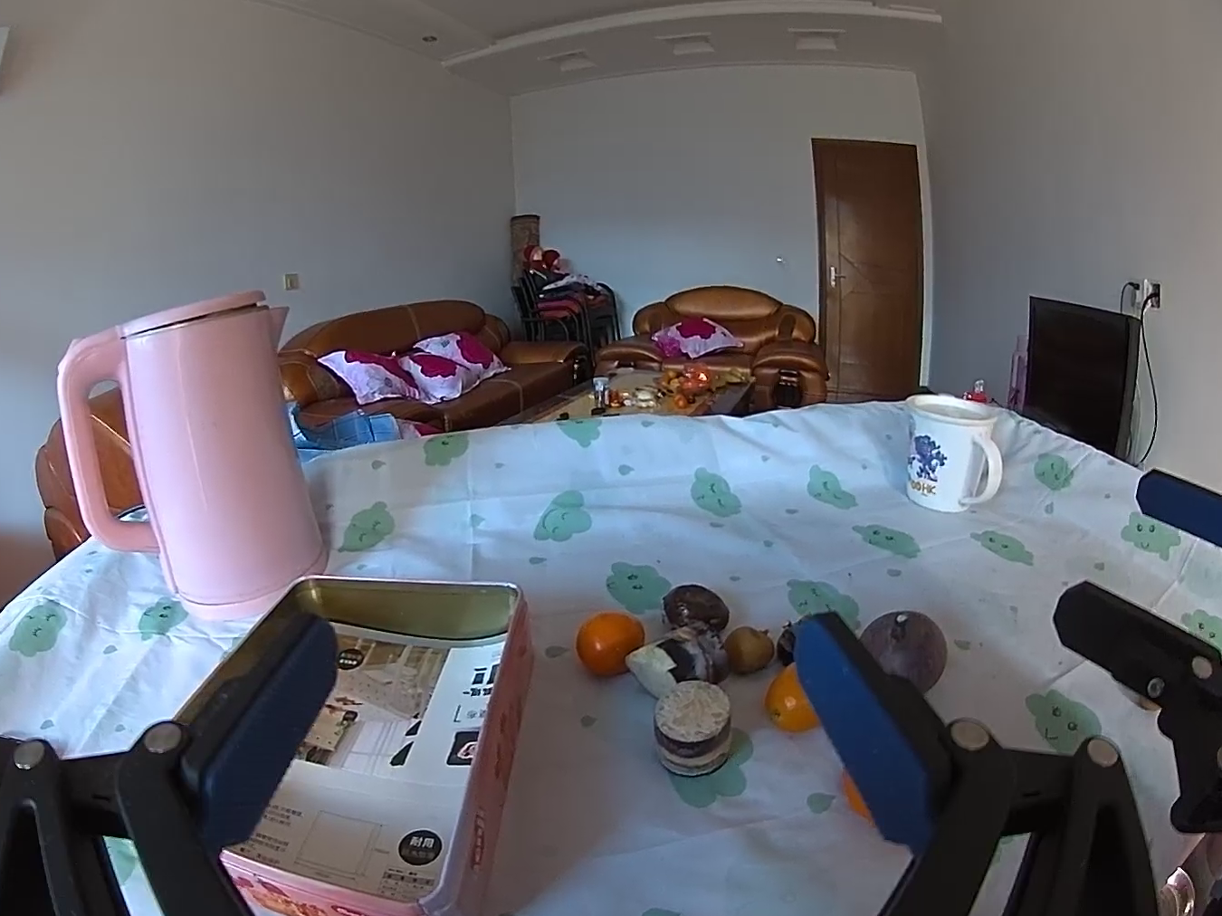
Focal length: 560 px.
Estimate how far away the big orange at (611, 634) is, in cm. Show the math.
Physical span ≈ 3.8 cm
Opposite edges: (587, 670), (627, 613)
Apparent span = √((627 - 587)² + (670 - 613)²) = 70 px
Distance from the camera = focal length × physical span / apparent span = 560 × 3.8 / 70 = 30.4 cm
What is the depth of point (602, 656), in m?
0.280
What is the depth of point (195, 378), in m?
0.310
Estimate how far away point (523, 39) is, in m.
3.179
